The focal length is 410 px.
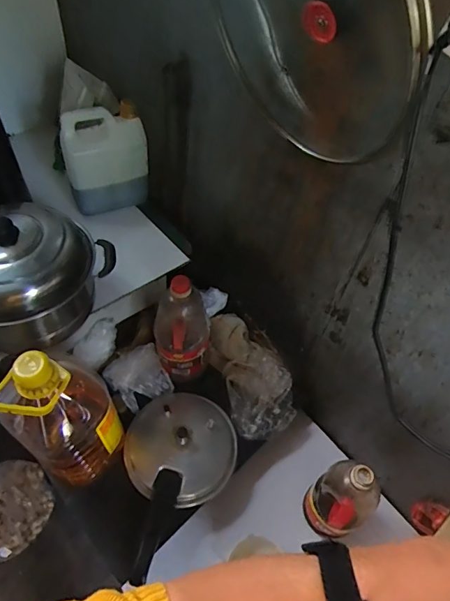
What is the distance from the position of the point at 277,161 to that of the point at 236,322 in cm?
42.1

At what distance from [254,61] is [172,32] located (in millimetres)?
279

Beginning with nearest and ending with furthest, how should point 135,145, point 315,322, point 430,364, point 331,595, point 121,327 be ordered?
point 331,595, point 430,364, point 315,322, point 135,145, point 121,327

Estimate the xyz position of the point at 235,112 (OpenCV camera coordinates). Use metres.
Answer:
(0.018, -0.313, 0.683)

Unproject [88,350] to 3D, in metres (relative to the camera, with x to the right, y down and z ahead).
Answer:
(-0.302, 0.110, 0.920)

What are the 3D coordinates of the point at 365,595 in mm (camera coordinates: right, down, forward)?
(84, 175, 251)

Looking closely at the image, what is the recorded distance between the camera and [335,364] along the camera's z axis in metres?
0.797

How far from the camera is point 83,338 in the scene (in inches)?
36.56

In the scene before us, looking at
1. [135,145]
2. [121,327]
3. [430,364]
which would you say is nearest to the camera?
[430,364]

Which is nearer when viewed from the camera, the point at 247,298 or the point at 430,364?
the point at 430,364

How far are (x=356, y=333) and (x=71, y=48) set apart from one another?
39.88 inches

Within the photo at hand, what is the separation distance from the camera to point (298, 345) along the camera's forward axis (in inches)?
34.17

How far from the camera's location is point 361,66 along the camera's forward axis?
1.604ft

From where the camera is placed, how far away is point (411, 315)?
1.982 feet

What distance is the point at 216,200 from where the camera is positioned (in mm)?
872

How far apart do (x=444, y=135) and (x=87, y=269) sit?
0.549 meters

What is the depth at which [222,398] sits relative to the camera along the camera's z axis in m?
1.071

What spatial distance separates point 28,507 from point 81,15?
1.311 m

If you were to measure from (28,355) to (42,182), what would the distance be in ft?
2.177

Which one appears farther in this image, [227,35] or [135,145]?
[135,145]

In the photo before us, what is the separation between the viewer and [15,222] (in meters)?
0.629

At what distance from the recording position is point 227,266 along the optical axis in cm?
94.8
